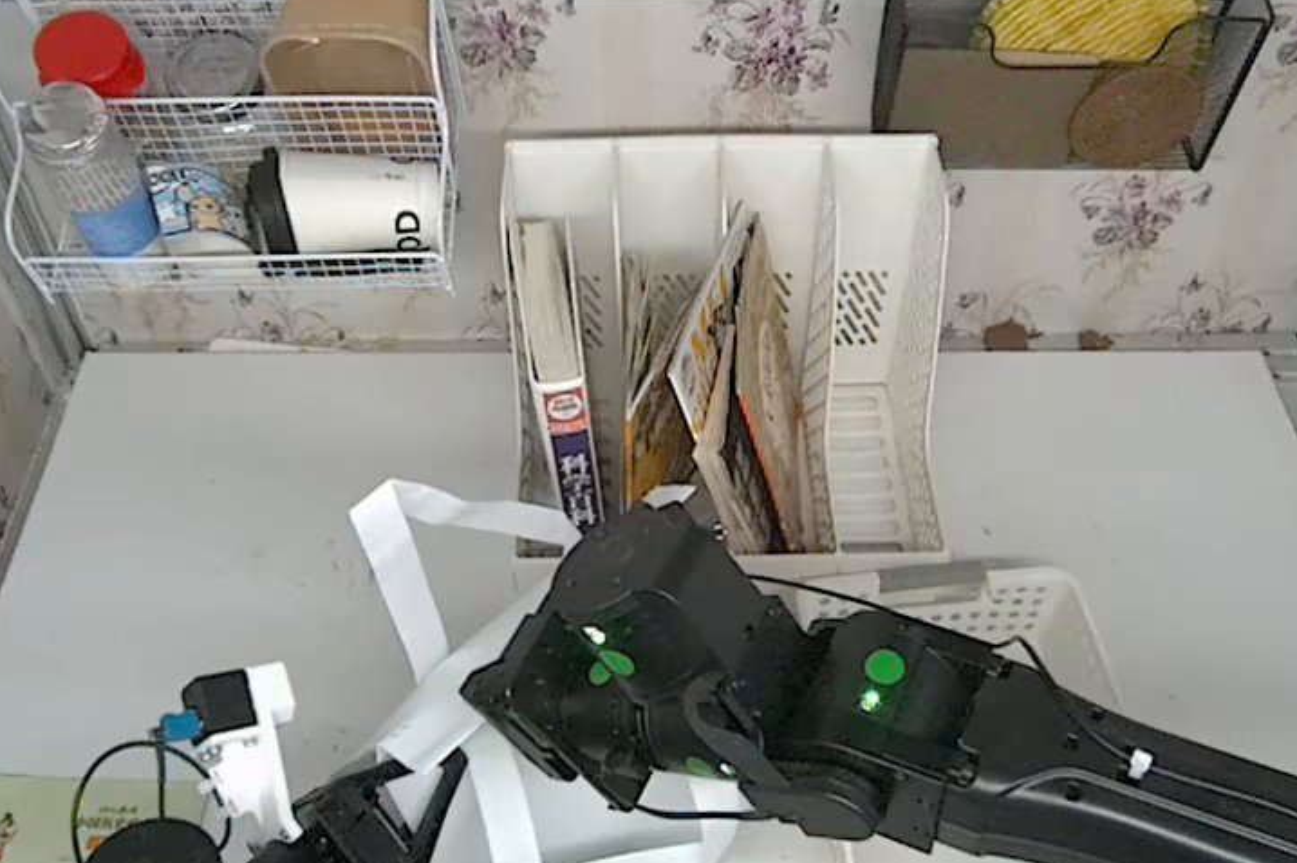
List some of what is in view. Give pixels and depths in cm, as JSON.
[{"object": "white black cup", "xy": [297, 203], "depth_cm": 93.8}, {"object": "brown woven round coaster", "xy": [1120, 116], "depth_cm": 98.7}, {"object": "clear plastic bottle", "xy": [91, 185], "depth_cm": 92.8}, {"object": "colourful history book in organizer", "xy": [763, 455], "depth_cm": 94.6}]
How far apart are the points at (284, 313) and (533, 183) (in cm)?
35.0
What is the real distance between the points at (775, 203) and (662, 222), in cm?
9.3
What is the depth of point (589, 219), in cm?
101.1
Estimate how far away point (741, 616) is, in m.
0.516
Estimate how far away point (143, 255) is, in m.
0.955
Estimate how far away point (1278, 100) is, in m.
1.087
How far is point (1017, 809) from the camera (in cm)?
46.9
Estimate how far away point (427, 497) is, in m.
0.670
